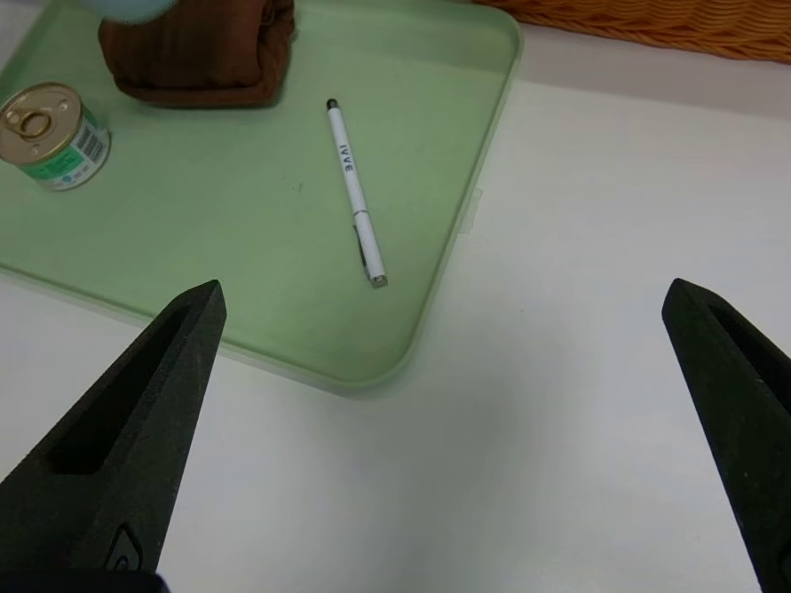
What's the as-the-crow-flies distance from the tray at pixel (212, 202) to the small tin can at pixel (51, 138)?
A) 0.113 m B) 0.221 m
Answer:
A
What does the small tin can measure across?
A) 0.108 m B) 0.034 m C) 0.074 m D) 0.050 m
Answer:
C
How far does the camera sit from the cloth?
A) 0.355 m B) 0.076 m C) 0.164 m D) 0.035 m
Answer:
A
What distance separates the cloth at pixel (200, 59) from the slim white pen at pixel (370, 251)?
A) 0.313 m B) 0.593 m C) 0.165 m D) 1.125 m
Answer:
C
